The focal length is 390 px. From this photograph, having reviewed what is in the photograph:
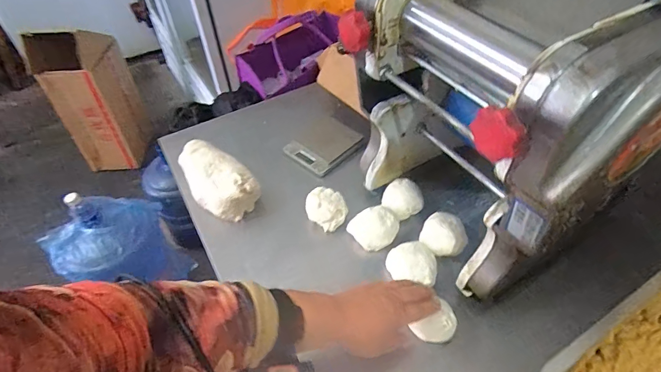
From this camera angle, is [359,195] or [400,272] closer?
[400,272]

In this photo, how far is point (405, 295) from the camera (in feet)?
1.557

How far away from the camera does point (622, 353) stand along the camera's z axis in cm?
39.3

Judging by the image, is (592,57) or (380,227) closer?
(592,57)

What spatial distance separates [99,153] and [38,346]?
1.867m

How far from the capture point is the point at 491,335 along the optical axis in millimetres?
548

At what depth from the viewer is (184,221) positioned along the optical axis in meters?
1.456

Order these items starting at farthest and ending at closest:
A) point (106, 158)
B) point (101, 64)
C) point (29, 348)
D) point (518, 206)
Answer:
point (106, 158)
point (101, 64)
point (518, 206)
point (29, 348)

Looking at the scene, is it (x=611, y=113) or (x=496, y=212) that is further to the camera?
(x=496, y=212)

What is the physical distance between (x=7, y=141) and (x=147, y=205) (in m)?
1.245

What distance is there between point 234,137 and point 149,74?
7.079 ft

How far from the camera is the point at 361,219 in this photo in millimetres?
621

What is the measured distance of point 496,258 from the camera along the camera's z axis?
1.557ft

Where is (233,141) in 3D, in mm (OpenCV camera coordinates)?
(-205, -93, 834)

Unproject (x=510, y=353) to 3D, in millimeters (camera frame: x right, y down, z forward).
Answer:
(241, 225, 529)

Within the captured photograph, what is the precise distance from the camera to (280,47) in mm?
1053

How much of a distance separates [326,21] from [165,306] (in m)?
0.871

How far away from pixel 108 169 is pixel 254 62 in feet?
4.109

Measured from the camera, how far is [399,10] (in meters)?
0.444

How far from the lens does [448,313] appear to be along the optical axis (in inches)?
19.60

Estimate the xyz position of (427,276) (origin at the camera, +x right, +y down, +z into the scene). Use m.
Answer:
(0.135, 0.126, 0.547)

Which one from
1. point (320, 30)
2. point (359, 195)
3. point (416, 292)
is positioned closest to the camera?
point (416, 292)

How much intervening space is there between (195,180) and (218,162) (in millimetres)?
50
